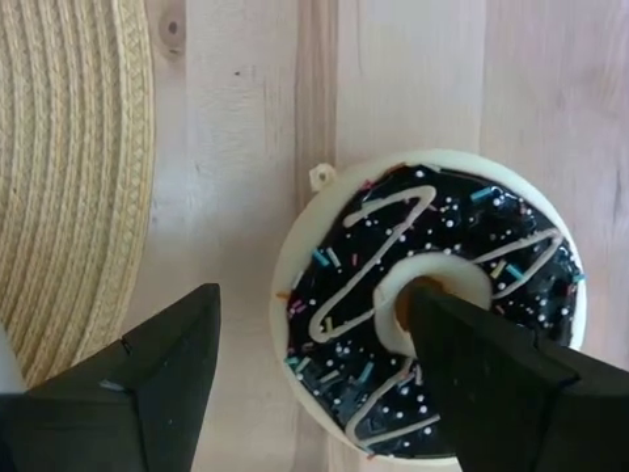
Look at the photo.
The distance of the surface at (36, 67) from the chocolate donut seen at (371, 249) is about 0.10 m.
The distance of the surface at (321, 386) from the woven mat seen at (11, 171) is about 0.10 m.
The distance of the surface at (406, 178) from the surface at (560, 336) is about 0.05 m.
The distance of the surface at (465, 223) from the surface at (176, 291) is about 0.08 m.
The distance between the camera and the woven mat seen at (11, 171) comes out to 0.12 m.
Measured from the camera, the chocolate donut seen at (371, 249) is 0.10 m away.
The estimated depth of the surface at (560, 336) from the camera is 0.11 m.
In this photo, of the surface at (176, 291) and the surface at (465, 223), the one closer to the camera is the surface at (465, 223).
